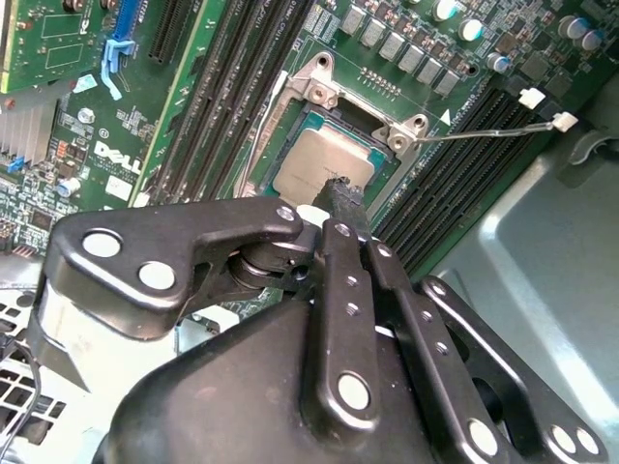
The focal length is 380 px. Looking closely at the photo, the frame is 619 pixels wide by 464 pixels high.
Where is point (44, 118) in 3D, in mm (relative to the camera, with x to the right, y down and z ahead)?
(-133, -56, 190)

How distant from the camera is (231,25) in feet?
0.555

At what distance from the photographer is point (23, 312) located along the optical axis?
27.5 centimetres

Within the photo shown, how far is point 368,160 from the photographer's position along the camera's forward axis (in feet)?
0.641

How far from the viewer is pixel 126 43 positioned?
0.560 ft

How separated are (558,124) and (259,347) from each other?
0.171 metres

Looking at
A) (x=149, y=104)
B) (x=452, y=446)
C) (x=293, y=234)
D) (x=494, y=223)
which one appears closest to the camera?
(x=452, y=446)

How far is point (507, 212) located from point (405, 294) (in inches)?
5.44

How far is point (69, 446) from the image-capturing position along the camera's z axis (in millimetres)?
228

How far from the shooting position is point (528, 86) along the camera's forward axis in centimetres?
17.0

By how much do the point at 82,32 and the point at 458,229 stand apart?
20.3 centimetres

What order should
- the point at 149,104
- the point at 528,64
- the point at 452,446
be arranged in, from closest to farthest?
1. the point at 452,446
2. the point at 528,64
3. the point at 149,104

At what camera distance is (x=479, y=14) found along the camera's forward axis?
0.543 ft

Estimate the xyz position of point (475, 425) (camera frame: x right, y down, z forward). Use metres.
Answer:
(0.030, 0.035, 0.068)

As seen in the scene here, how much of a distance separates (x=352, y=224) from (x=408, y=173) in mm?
83

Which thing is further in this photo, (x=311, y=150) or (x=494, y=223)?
(x=494, y=223)

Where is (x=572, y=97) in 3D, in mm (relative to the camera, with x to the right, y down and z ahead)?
(126, -64, 181)

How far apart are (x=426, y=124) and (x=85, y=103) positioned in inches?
6.78

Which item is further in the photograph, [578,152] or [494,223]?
[494,223]

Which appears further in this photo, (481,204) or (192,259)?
(481,204)

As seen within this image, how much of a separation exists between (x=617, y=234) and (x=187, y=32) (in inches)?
7.86

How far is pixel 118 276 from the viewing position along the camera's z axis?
64 mm

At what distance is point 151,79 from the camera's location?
18.5cm
